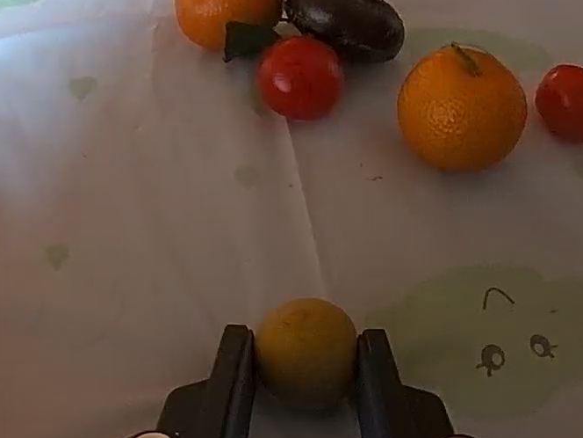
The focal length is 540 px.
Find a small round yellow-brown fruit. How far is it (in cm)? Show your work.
Pixel: (307, 338)
Edges: (305, 299), (305, 408)
Apparent size = 408 - 299 = 109 px
Physical size ≈ 2.3 cm
Depth = focal length * physical size / apparent size = 540 * 2.3 / 109 = 11.4 cm
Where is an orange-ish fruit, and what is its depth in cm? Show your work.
Pixel: (464, 108)
Edges: (415, 65), (506, 156)
Apparent size = sqrt((506 - 415)^2 + (156 - 65)^2) = 129 px
Physical size ≈ 3.8 cm
Depth = focal length * physical size / apparent size = 540 * 3.8 / 129 = 15.9 cm
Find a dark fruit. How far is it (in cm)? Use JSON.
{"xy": [327, 4], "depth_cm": 17.2}
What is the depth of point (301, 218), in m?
0.151
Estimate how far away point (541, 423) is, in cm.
11.5
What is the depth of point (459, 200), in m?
0.158
